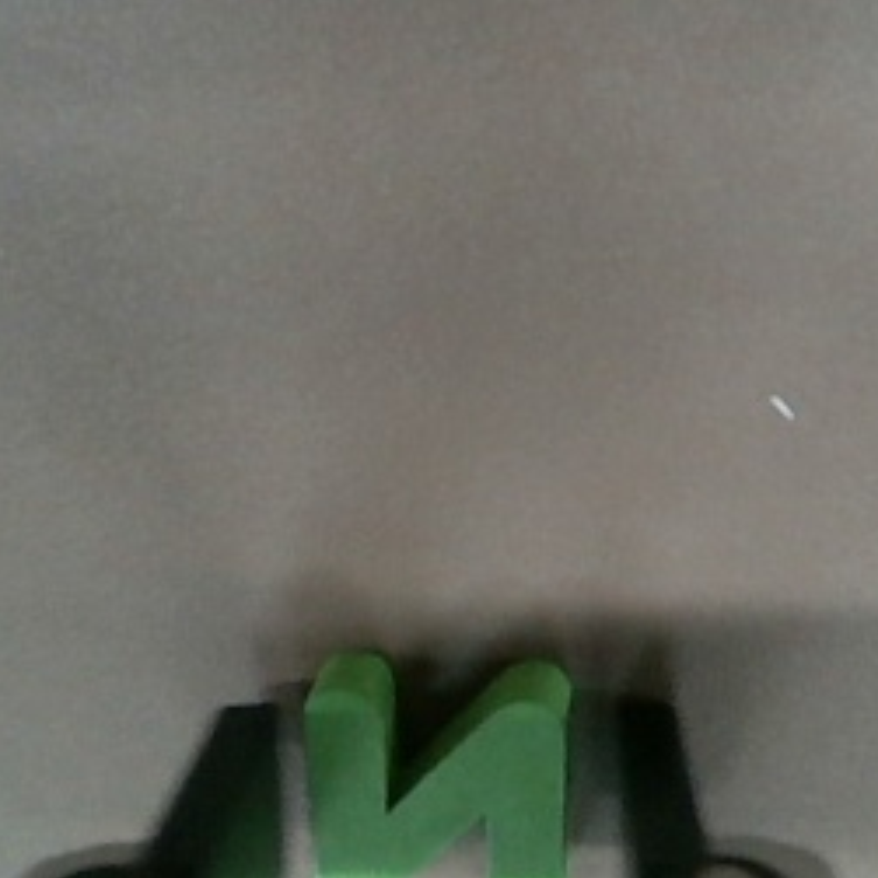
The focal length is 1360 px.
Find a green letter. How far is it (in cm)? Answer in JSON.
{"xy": [498, 764], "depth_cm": 14.3}
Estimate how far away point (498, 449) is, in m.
0.144
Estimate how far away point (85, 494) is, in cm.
15.0
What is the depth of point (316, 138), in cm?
13.4
